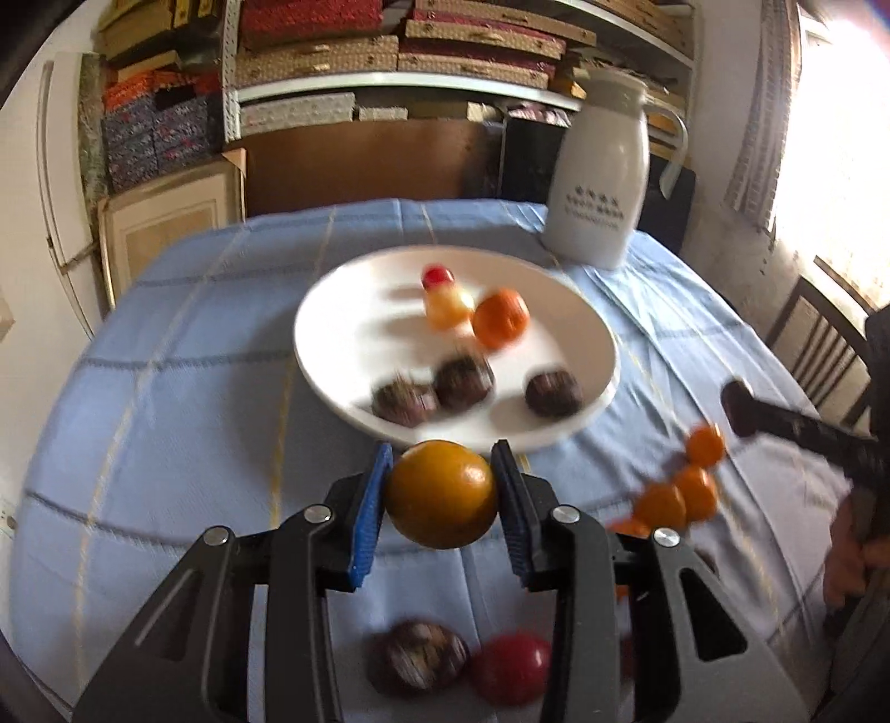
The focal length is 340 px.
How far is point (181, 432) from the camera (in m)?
0.199
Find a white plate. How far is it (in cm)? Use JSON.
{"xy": [360, 325], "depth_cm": 28.9}
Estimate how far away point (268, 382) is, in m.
0.245
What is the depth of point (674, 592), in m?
0.046
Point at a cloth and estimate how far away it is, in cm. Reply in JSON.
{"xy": [187, 422], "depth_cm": 20.6}
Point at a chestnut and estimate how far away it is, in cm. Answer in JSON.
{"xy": [465, 380], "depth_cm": 21.5}
